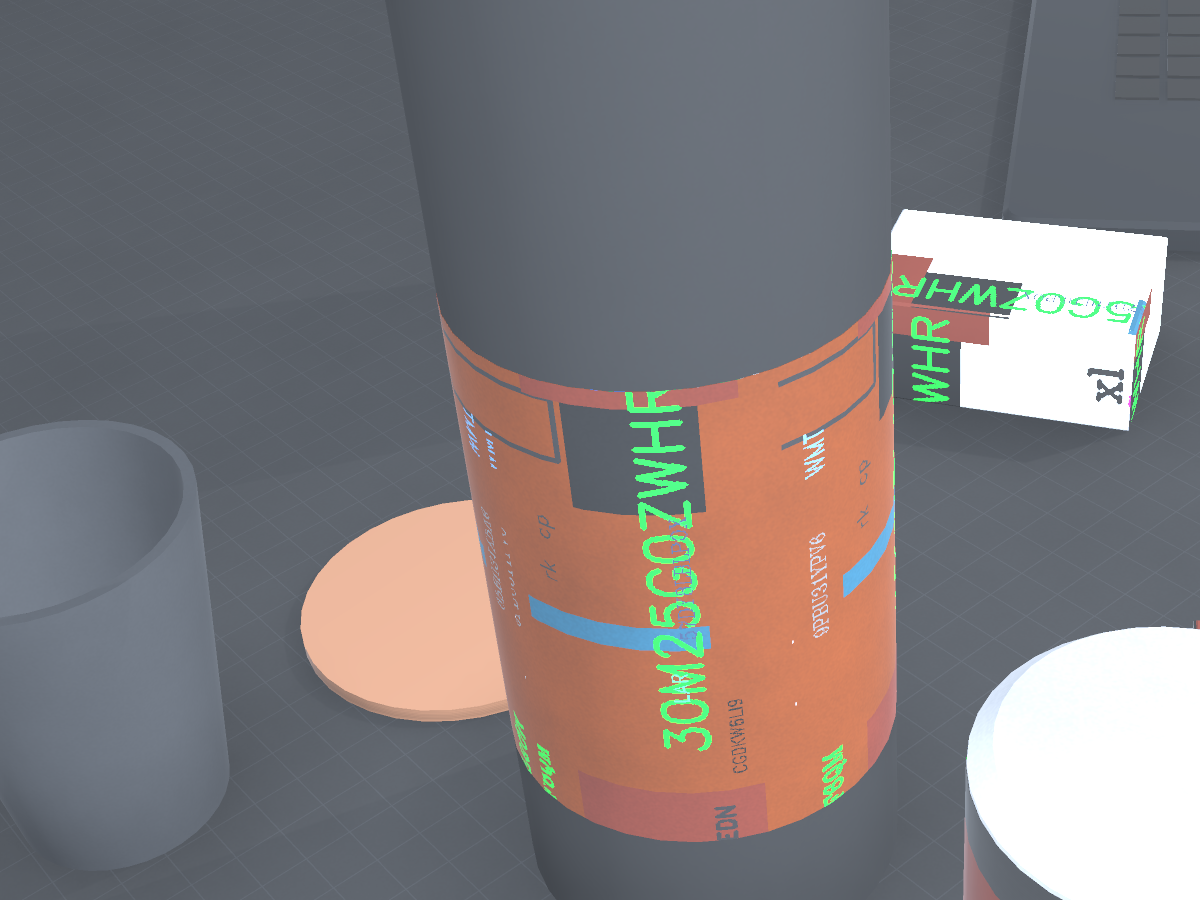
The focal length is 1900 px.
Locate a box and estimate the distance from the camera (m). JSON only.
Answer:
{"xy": [1024, 316], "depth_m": 0.557}

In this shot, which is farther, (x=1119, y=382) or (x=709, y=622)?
(x=1119, y=382)

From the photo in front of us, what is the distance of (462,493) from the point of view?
0.573 metres

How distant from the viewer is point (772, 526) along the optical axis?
13.92 inches

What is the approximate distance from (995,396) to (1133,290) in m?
0.051

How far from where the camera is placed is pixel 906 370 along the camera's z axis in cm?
58.3

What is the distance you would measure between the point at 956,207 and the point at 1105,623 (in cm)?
22.7

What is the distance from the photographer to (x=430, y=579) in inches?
21.08

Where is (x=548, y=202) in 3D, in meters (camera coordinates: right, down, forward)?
(-0.009, -0.041, 0.314)

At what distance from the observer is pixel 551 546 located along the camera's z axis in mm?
362

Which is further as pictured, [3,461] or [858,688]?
[3,461]

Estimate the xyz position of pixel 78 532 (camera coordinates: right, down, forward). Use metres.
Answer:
(-0.131, 0.021, 0.475)

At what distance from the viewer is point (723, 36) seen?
29.5cm

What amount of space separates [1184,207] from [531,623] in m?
0.357

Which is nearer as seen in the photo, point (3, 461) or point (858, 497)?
point (858, 497)

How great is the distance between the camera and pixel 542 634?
14.98 inches

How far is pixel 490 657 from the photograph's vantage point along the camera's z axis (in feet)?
1.661

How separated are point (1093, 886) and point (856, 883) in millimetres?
152
